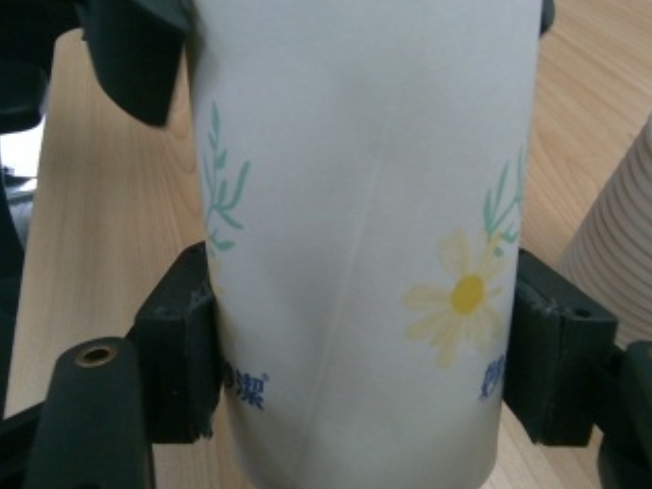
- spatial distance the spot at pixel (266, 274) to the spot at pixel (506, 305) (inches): 1.5
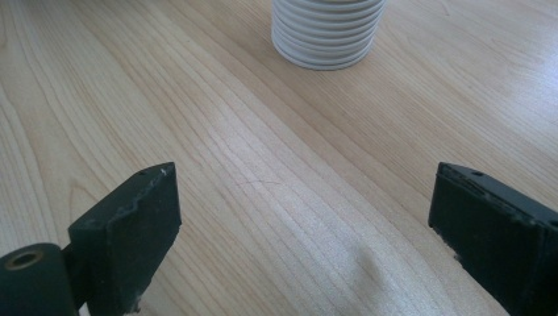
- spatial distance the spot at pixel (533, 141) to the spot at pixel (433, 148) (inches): 2.4
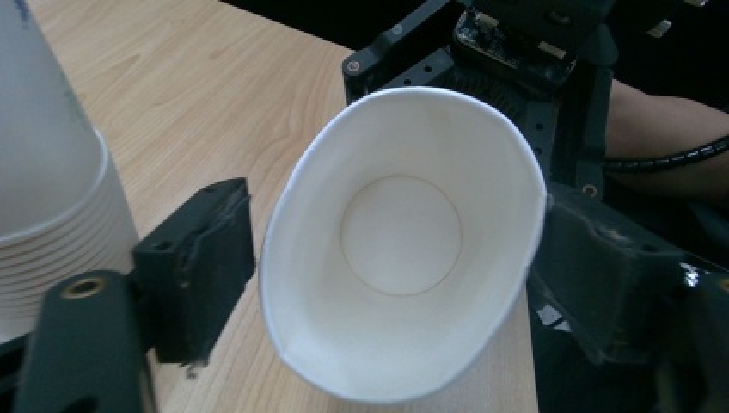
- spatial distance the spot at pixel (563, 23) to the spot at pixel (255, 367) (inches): 8.5
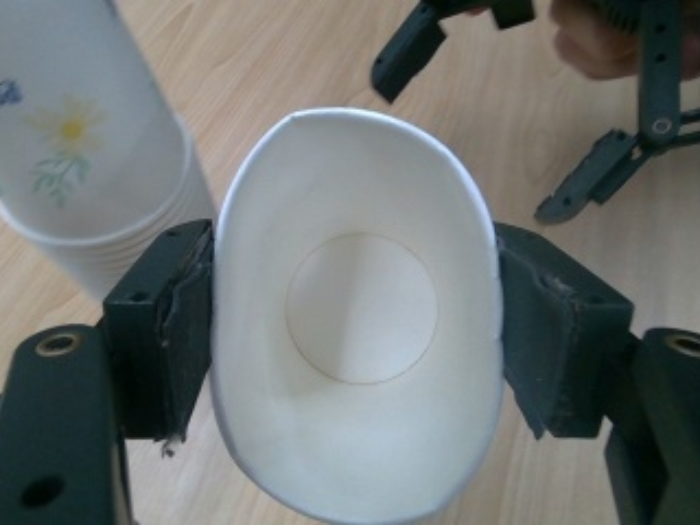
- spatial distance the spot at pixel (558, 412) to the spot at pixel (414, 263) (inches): 2.2
